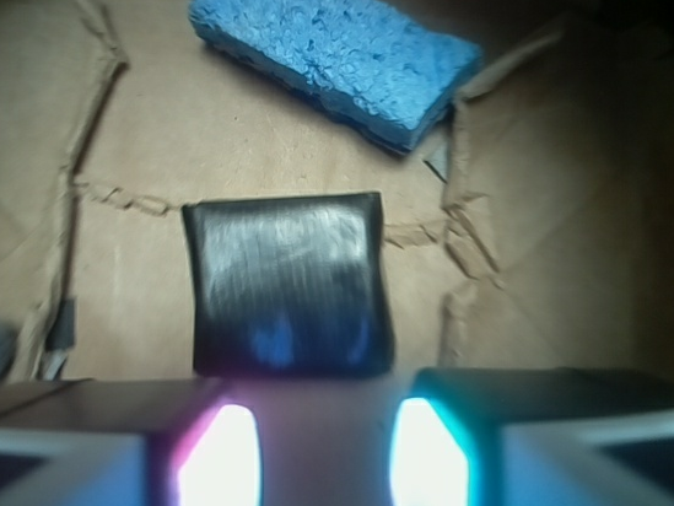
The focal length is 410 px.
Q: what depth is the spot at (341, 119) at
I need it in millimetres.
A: 111 mm.
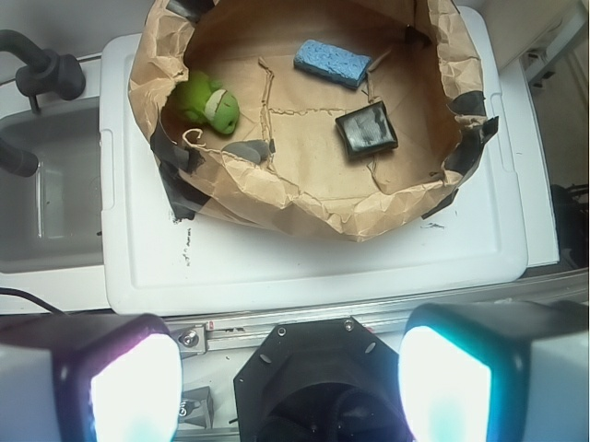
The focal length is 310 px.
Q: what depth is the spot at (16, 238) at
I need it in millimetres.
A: 303 mm.
